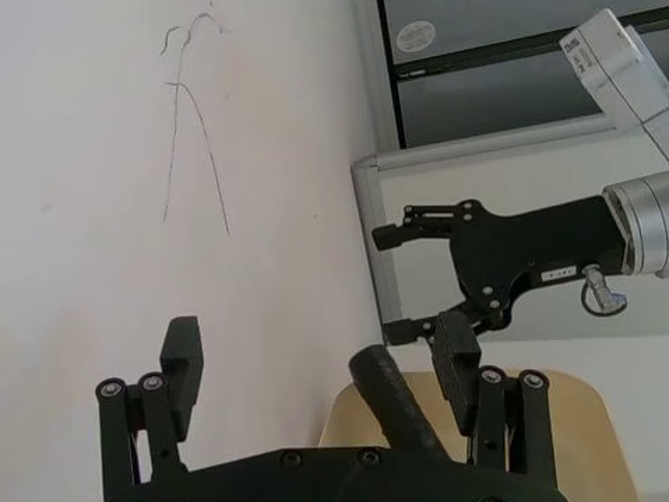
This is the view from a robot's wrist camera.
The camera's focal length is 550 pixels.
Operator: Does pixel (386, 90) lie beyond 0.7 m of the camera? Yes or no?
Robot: yes
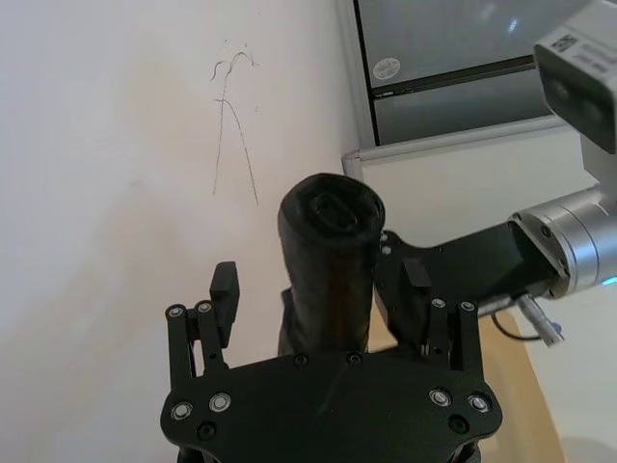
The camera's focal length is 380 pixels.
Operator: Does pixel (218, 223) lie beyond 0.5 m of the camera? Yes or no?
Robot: no
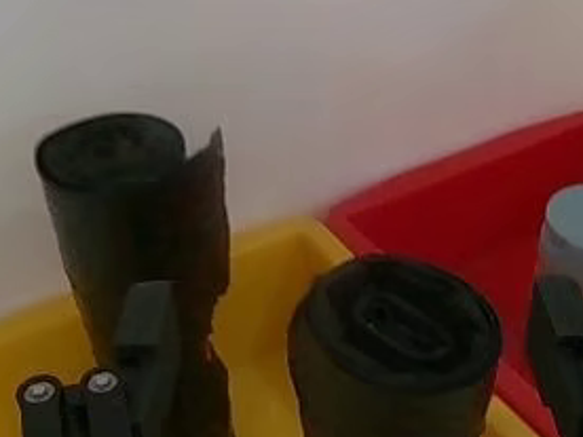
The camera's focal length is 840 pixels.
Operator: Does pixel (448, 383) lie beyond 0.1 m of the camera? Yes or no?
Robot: yes
